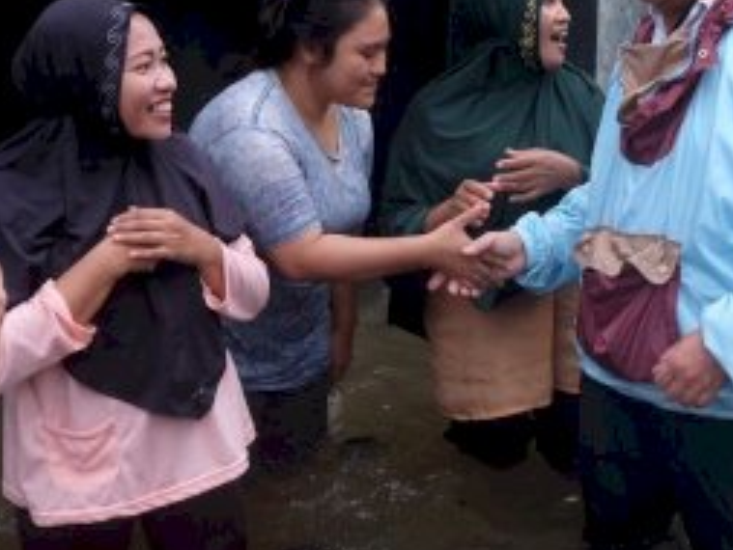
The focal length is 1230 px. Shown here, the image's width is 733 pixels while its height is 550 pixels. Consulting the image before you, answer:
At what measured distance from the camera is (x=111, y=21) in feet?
9.15

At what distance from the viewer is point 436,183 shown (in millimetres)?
3666

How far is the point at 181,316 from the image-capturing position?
2924mm

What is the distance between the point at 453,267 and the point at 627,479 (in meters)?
0.72

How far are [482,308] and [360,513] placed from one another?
0.83 meters

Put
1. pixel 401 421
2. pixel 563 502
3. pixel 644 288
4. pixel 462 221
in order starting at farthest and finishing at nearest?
pixel 401 421 → pixel 563 502 → pixel 462 221 → pixel 644 288

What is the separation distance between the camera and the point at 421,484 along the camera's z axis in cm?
420

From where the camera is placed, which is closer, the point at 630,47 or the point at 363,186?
the point at 630,47

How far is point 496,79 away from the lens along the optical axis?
12.3 ft

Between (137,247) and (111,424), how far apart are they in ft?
1.38

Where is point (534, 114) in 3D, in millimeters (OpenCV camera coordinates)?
(509, -487, 3691)

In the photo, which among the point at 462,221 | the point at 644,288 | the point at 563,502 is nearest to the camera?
the point at 644,288

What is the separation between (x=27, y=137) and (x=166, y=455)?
81cm

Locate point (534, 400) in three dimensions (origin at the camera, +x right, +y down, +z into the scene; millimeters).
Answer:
(517, 386, 3779)

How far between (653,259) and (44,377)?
4.58 feet

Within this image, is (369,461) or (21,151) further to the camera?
(369,461)

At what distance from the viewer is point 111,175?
9.49 ft

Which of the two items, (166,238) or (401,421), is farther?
(401,421)

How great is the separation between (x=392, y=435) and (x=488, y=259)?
1.49m

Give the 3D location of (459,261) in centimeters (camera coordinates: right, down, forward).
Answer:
(25, -4, 332)

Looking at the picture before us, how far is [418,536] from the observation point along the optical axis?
386 cm

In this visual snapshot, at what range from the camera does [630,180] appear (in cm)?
284

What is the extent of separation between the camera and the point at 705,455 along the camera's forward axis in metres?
2.81
